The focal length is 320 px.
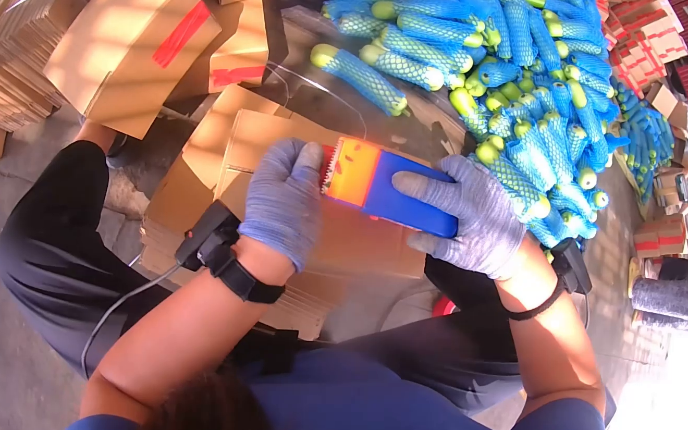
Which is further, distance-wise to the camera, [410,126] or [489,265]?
[410,126]

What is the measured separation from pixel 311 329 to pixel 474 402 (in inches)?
15.15

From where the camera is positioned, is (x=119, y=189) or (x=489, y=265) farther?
(x=119, y=189)

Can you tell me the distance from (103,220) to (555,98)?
1.333 metres

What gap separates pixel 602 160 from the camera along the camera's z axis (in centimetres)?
88.4

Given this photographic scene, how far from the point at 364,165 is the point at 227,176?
16.8 centimetres

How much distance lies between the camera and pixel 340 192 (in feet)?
0.920

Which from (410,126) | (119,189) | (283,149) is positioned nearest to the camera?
(283,149)

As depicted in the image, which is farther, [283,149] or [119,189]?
[119,189]

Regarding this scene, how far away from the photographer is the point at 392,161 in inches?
11.40

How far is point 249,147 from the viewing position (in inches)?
14.34

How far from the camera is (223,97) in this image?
64.2cm

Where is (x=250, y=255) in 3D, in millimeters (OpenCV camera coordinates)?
(-77, 32, 252)

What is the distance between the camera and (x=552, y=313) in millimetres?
290

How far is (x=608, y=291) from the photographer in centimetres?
118.4

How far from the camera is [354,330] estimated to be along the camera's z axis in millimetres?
738

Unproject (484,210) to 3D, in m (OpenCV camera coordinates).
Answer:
(0.134, -0.007, 0.286)

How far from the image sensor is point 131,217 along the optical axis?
0.630 meters

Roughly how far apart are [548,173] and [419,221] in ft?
2.669

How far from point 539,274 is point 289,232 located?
0.886ft

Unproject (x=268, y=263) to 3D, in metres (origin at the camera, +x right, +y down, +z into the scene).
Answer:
(-0.062, 0.040, 0.258)

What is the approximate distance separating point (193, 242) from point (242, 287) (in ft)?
0.226

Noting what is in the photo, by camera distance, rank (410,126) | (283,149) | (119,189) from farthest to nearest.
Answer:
1. (410,126)
2. (119,189)
3. (283,149)
